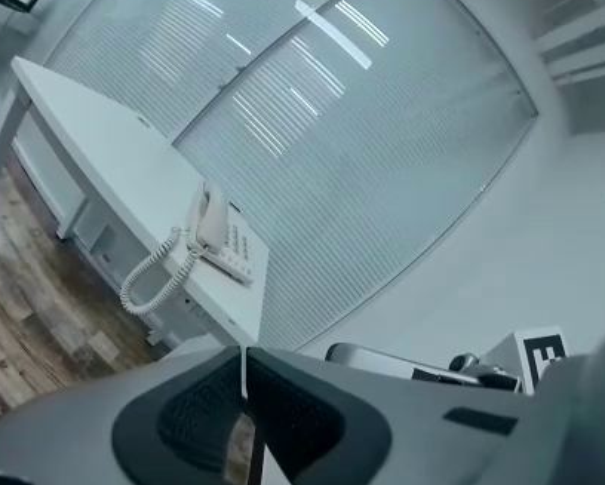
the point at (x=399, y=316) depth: 103.5cm.
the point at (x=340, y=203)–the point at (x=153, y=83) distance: 97.9cm.
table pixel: (x=89, y=134)
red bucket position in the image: Not found.
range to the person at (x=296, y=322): No person in view.
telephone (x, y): (x=220, y=241)
